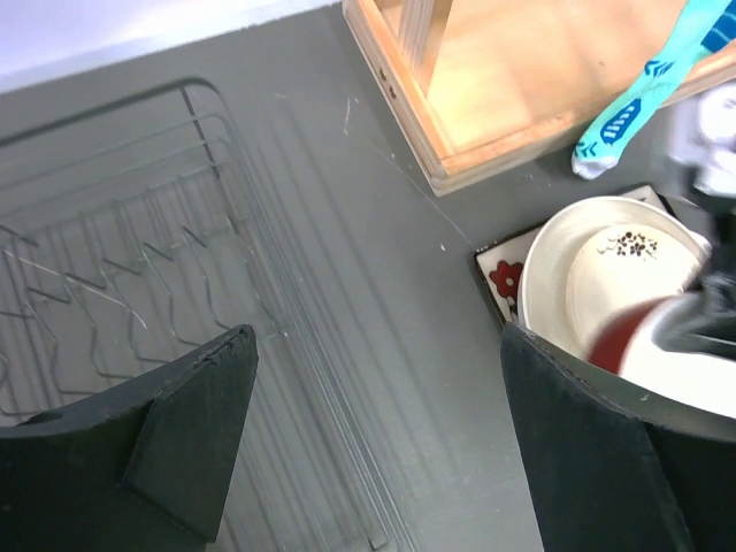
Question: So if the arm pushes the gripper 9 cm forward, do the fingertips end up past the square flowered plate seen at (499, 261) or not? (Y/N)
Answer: N

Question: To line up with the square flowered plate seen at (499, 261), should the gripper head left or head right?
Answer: right

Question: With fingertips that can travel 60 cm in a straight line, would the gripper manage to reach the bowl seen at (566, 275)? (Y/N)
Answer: Y

